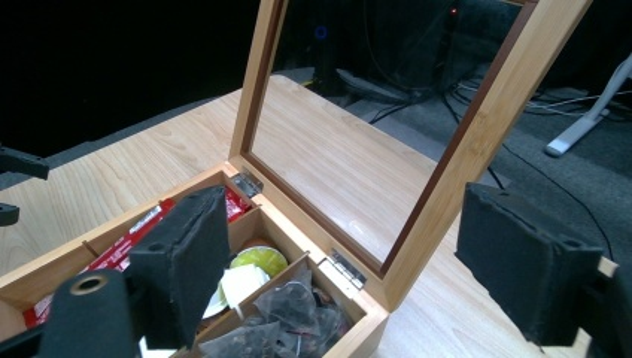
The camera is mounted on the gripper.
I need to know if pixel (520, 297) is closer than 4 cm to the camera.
no
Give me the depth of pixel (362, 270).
~25 cm
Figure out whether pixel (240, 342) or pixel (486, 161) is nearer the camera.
pixel (486, 161)
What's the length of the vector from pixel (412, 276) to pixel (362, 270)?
~4 cm
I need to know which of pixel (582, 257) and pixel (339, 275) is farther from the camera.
pixel (339, 275)
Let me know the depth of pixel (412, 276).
~22 cm
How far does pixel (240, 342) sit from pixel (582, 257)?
~22 cm
